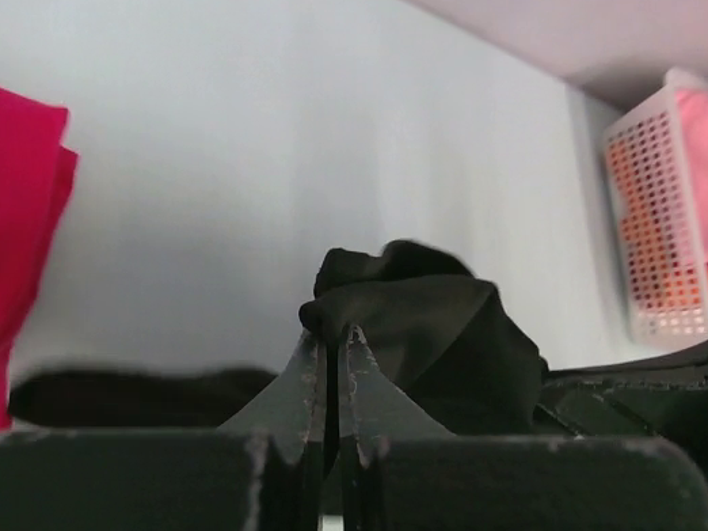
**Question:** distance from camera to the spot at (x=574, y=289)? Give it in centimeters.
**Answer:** 58.9 centimeters

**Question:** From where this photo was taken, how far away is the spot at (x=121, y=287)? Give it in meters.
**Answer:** 0.296 meters

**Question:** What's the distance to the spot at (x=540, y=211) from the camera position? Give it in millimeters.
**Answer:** 573 millimeters

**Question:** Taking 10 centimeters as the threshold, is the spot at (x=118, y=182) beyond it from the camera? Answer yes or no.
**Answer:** yes

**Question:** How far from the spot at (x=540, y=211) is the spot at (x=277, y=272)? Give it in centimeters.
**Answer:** 33.6 centimeters

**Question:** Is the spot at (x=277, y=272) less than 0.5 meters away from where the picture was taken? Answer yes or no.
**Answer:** yes

